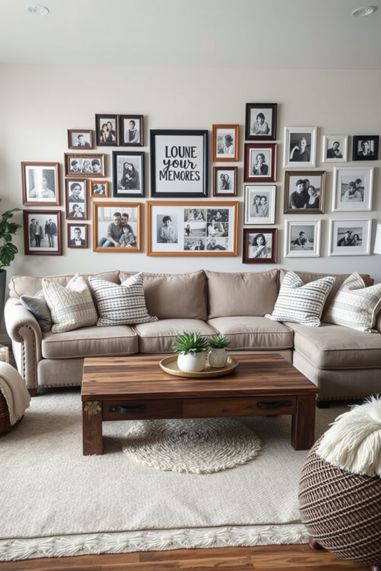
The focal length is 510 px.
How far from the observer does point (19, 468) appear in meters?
2.62

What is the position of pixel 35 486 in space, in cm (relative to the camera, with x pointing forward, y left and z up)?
(246, 75, -97)

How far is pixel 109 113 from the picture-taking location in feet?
15.3

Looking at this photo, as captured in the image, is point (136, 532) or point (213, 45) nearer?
point (136, 532)

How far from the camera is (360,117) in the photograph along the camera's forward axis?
15.8 ft

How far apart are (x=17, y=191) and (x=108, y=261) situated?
1061mm

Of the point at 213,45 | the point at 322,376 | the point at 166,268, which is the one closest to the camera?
the point at 322,376

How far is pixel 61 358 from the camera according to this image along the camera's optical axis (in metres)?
3.67

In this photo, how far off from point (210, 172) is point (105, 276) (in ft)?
4.66

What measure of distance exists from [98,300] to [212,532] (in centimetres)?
234

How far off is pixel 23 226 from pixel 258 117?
2.42 m

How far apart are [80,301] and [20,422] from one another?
1.05 m

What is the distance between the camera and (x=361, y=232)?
4957mm

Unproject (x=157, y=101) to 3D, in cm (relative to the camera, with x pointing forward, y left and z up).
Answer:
(469, 31, 170)

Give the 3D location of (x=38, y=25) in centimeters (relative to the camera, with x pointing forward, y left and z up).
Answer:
(375, 112, 191)

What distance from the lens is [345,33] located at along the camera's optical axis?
3924mm

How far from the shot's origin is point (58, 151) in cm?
470

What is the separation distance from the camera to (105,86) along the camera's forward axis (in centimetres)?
464

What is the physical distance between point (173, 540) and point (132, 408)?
2.69 ft

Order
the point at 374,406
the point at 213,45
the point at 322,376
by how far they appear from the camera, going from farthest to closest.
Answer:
the point at 213,45
the point at 322,376
the point at 374,406

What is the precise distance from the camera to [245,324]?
13.1 ft

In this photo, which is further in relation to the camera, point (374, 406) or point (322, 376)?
point (322, 376)

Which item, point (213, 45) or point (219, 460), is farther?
point (213, 45)
